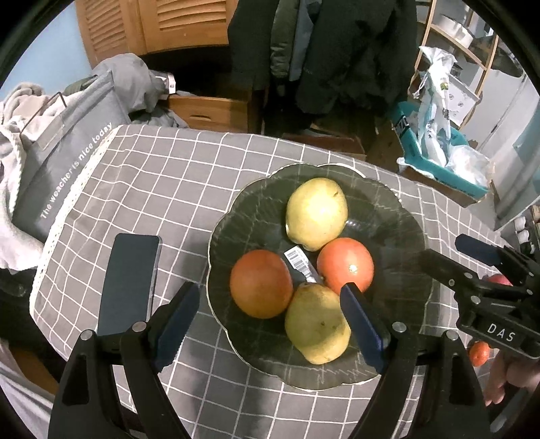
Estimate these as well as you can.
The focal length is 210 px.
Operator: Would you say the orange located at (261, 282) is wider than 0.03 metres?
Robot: Yes
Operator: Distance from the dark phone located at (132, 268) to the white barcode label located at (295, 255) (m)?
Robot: ~0.201 metres
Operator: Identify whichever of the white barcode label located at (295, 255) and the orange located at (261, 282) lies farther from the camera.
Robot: The white barcode label
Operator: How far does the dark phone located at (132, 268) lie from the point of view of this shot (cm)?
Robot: ~21.0 centimetres
